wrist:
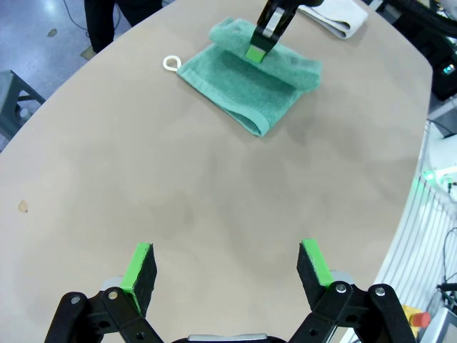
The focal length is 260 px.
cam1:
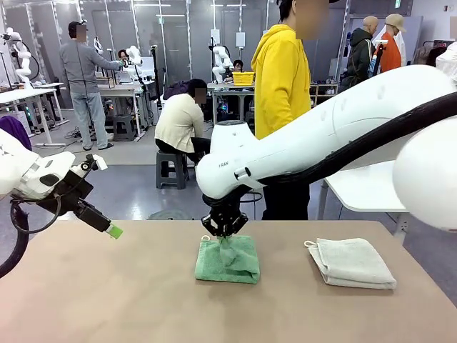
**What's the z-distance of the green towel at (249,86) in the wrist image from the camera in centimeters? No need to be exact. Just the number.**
39

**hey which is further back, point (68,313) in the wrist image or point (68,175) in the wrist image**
point (68,175) in the wrist image

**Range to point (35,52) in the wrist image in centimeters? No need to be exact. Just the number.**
118

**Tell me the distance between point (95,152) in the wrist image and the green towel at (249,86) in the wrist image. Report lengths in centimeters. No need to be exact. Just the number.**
25

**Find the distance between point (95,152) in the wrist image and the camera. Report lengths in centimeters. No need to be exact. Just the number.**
32

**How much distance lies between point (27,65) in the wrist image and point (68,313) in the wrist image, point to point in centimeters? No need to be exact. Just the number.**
175

